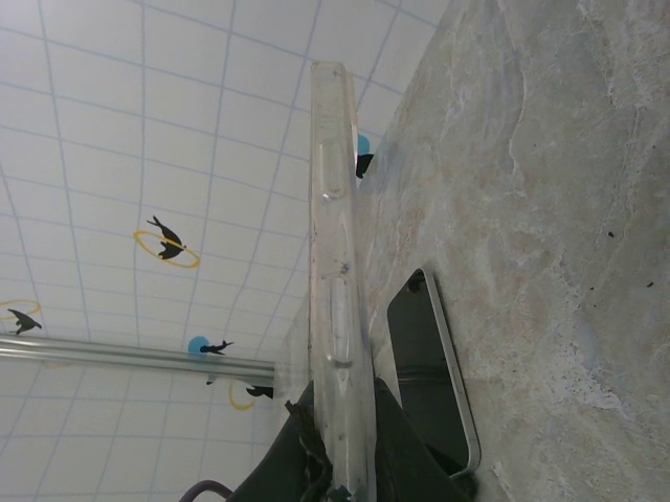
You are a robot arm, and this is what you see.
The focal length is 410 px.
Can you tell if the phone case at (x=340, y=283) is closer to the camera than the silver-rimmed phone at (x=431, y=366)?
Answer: yep
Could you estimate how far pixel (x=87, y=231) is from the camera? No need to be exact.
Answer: ~24 inches
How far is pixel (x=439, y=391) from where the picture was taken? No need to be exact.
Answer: ~11 inches
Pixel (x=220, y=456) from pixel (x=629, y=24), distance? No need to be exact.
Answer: ~34 inches
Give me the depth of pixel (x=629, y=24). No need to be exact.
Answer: ~8 inches
